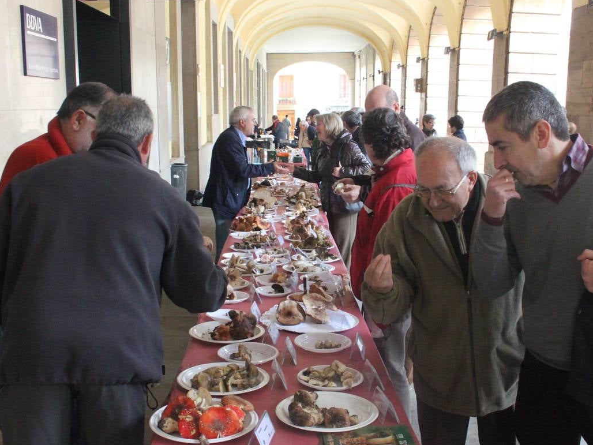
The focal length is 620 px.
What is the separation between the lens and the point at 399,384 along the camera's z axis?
119 inches

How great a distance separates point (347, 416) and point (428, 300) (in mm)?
588

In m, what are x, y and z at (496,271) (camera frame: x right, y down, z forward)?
(0.64, 0.16, 1.94)

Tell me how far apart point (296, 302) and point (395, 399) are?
0.95 meters

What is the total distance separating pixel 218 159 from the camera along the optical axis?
5.75 m

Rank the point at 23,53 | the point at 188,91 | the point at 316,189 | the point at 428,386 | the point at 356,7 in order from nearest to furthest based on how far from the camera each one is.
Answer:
the point at 428,386 < the point at 23,53 < the point at 316,189 < the point at 188,91 < the point at 356,7

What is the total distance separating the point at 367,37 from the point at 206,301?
26332 mm

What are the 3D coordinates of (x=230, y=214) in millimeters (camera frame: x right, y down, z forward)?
(-616, -69, 5856)

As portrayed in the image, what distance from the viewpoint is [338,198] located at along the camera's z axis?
5288mm

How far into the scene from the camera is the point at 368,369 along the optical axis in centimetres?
210

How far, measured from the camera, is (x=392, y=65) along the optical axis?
25.1 m

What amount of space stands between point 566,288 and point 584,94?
7.12 m

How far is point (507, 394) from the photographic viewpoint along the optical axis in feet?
7.07

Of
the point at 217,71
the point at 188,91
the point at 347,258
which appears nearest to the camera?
the point at 347,258

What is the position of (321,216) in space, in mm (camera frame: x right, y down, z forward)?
(219, -56, 5518)

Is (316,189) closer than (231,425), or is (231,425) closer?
(231,425)

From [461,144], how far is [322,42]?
3209 centimetres

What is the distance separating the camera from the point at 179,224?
6.13 feet

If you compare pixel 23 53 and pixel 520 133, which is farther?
pixel 23 53

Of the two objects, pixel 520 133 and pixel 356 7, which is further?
pixel 356 7

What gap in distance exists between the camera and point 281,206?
6291 millimetres

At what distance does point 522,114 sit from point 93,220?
4.02 ft

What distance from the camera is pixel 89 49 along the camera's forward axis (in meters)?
6.28
